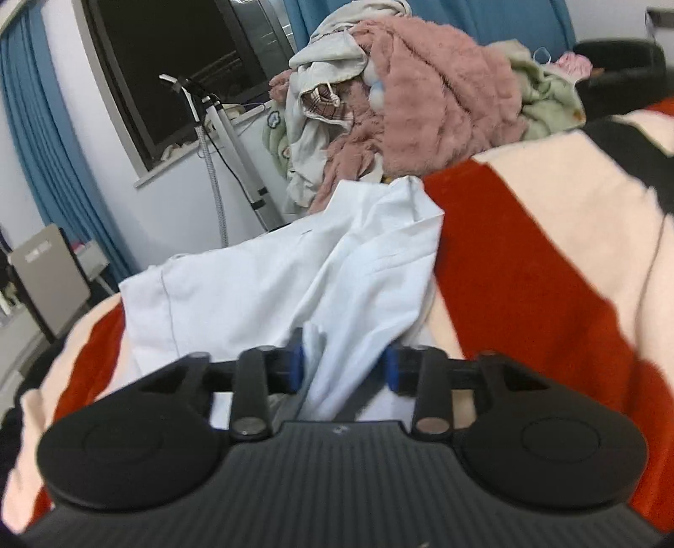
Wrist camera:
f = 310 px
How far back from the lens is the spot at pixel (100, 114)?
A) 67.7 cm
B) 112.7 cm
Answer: B
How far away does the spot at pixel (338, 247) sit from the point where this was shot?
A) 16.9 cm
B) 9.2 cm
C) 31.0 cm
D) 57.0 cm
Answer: A
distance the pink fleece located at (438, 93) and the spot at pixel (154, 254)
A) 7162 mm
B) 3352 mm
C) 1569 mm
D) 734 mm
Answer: C
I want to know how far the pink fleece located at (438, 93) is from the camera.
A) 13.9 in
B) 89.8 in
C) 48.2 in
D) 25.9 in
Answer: D
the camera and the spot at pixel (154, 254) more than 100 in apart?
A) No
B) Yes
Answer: A
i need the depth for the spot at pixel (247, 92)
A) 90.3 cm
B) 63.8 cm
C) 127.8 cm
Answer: C
